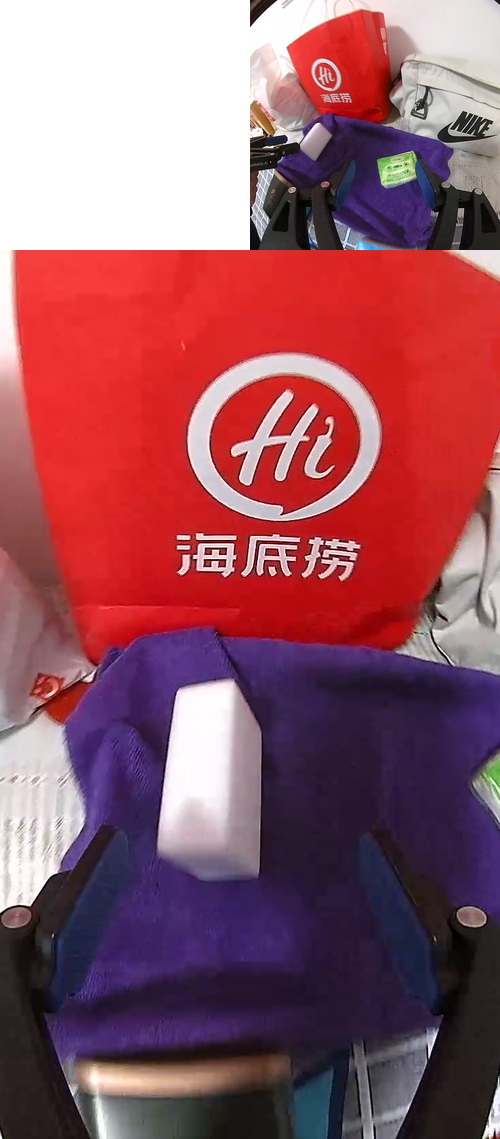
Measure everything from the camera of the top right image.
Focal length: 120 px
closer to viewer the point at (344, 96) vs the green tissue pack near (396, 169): The green tissue pack near (396, 169)
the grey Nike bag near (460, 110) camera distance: 17 cm
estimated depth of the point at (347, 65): 20 cm
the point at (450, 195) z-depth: 5 cm
